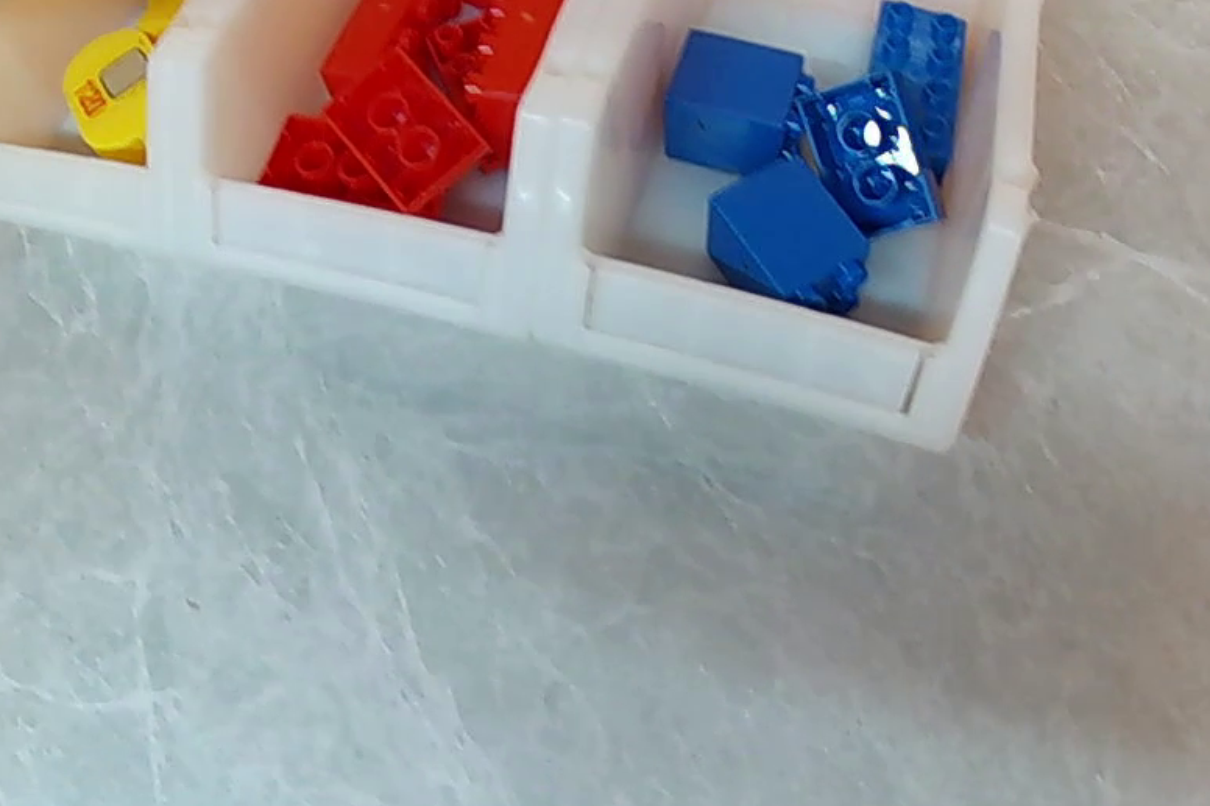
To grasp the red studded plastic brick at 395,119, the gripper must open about 3 cm.
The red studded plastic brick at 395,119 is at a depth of 31 cm.
